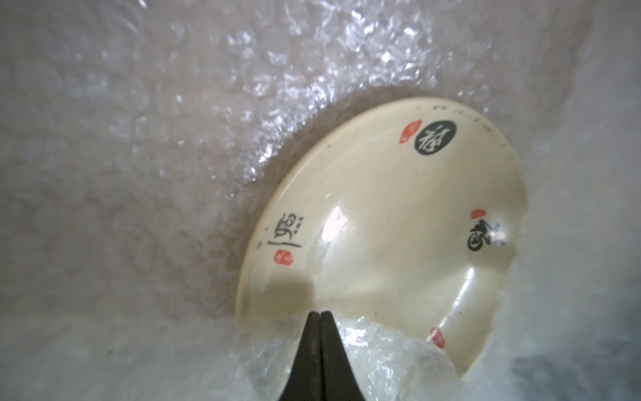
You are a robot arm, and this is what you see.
Tell me which of the bubble wrap @ x=174, y=139 and the cream plate @ x=399, y=226 is more distant from the lens. cream plate
Report the depth difference of the spot at x=552, y=173 with respect to the spot at x=161, y=35. In inches, please. Just the number. 3.3
quick check: the spot at x=424, y=347 or the spot at x=146, y=323 closer to cam? spot at x=146, y=323
Find the distance between the cream plate @ x=399, y=226 and the bubble wrap @ x=174, y=139. In inches, please. Just the number. 4.1
Find the depth of the spot at x=309, y=338. In inches, please. Just the number. 3.0
